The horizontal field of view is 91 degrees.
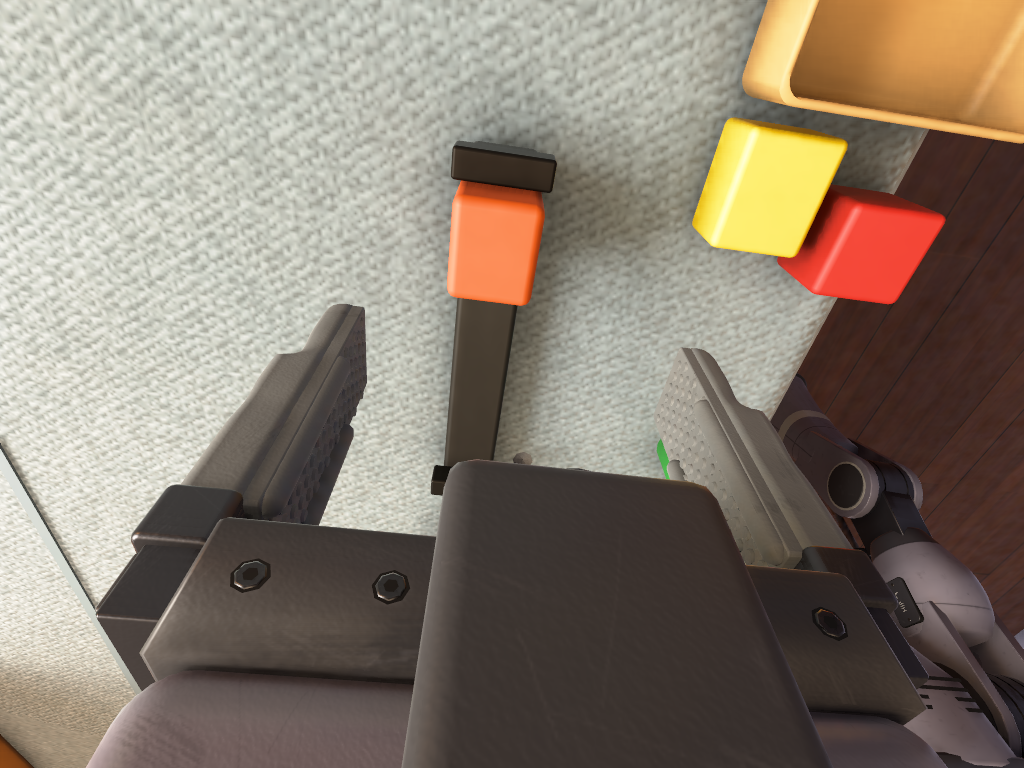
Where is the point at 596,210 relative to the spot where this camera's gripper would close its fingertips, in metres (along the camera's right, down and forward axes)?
(0.048, -0.097, 0.140)

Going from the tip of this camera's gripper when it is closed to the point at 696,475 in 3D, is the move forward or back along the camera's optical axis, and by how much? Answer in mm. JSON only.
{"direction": "back", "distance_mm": 27}

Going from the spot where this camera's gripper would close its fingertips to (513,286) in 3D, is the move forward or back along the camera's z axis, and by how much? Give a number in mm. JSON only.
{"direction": "forward", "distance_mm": 95}

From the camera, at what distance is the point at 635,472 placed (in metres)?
0.418

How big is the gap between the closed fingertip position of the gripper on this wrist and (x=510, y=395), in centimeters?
21.7

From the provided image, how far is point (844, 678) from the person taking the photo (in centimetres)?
6.4

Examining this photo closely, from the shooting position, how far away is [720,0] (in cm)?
24.2

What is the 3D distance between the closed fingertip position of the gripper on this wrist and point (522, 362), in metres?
0.200

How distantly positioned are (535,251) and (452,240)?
4.0 centimetres

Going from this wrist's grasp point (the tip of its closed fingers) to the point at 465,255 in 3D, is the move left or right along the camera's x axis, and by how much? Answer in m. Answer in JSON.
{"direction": "left", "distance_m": 0.025}

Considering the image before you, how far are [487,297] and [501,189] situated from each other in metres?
0.053

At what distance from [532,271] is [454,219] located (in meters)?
0.045

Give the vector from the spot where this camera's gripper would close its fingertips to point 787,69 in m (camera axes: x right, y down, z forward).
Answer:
(0.116, -0.129, 0.057)

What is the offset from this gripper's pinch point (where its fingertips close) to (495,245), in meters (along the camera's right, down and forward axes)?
(-0.010, -0.061, 0.083)

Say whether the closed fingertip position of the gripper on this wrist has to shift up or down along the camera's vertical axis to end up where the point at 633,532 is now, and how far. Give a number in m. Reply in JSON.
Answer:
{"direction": "down", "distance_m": 0.021}

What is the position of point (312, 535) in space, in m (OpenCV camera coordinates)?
(-0.028, 0.021, 0.070)

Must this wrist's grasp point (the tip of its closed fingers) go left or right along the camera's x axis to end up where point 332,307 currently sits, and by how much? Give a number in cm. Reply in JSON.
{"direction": "left", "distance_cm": 5.3}

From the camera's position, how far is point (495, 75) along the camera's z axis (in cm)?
26.0

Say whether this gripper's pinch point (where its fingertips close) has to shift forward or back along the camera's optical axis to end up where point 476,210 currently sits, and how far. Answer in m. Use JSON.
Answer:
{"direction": "forward", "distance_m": 0.074}

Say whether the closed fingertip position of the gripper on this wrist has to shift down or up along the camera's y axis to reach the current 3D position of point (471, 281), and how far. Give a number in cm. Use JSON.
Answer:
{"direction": "up", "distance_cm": 4.5}
